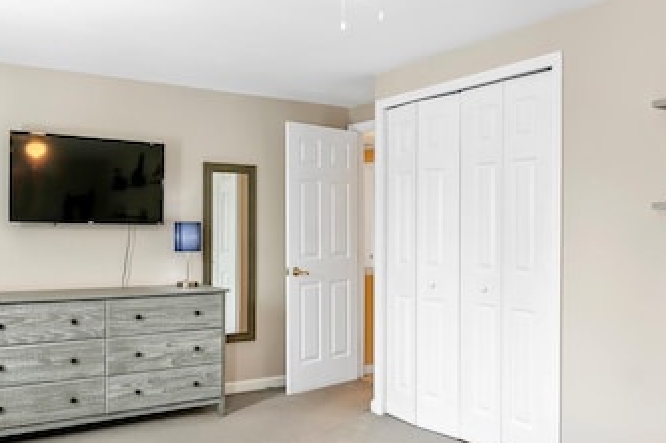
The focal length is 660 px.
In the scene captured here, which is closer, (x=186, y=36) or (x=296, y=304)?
(x=186, y=36)

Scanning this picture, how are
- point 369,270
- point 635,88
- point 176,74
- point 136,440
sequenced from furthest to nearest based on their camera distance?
point 369,270
point 176,74
point 136,440
point 635,88

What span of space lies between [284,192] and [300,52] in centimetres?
158

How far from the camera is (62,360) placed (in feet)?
12.6

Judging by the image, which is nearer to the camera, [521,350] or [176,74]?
[521,350]

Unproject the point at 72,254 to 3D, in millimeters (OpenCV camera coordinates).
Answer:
(-1795, 226, 4408)

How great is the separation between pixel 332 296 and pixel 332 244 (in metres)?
0.41

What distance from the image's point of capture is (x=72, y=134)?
440cm

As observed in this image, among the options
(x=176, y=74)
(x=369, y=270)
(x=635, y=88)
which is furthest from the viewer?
(x=369, y=270)

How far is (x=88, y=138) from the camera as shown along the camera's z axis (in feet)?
14.4

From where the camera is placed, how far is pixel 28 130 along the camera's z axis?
423cm

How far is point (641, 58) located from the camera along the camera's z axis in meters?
3.21

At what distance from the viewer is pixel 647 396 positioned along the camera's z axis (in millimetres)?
3174

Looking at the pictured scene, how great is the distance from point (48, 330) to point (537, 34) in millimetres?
3213

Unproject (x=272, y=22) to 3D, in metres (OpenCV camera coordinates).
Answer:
(-0.33, -1.06, 3.51)

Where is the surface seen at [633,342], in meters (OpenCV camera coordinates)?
(1.36, 0.55, 3.23)

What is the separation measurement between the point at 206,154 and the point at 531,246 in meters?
2.51

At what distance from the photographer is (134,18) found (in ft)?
11.0

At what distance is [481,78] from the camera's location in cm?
394

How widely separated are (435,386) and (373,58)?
6.89ft

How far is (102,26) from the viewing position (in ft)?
11.4

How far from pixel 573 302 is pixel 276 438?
1.87 metres
